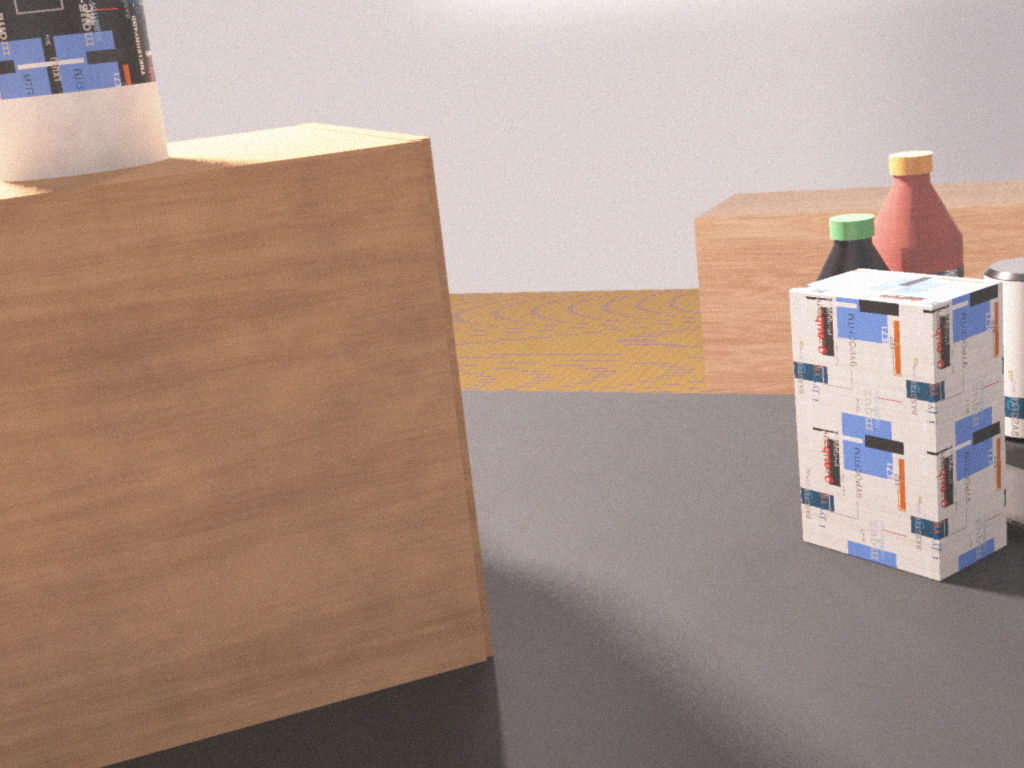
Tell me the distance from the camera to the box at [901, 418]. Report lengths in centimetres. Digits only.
74.5
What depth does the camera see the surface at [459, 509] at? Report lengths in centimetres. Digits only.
69.6
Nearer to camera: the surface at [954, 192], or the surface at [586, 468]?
surface at [586, 468]
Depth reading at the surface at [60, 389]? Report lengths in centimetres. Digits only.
61.1
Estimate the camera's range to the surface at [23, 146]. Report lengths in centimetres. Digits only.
66.9
